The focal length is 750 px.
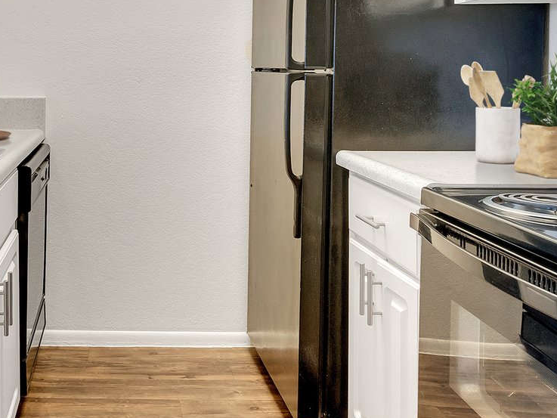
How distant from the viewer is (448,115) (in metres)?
2.47

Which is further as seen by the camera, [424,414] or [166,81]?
[166,81]

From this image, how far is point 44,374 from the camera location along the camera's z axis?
285 cm

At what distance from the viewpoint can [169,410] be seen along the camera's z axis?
2659 millimetres

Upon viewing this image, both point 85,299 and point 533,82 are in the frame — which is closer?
point 533,82

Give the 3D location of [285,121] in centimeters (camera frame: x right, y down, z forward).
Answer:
(1, -29, 251)

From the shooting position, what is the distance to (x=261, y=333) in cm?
304

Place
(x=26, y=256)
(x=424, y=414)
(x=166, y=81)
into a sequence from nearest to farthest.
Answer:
(x=424, y=414) < (x=26, y=256) < (x=166, y=81)

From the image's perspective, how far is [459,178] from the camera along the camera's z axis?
197 centimetres

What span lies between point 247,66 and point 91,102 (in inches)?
26.3

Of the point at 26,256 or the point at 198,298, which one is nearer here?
the point at 26,256

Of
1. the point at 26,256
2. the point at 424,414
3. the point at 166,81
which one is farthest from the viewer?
the point at 166,81

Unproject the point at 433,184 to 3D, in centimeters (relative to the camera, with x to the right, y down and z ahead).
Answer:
(33, -7, 182)

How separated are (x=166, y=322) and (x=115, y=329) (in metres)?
0.22

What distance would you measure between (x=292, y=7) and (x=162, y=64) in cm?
83

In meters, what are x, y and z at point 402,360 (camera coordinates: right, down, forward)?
(0.28, 0.36, 2.08)

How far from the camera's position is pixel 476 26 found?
2455mm

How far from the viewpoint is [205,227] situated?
3215 millimetres

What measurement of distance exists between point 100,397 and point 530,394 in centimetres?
172

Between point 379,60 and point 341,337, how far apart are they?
34.1 inches

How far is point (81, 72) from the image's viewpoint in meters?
2.98

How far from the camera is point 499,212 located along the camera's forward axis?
4.91 feet

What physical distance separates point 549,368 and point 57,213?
2.20 metres
